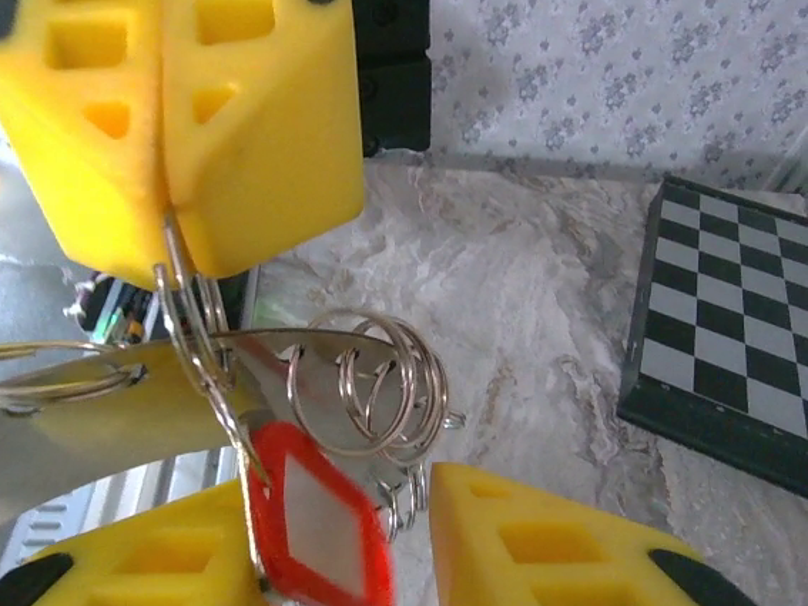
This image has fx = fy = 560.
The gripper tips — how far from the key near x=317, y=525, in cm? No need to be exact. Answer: ~2 cm
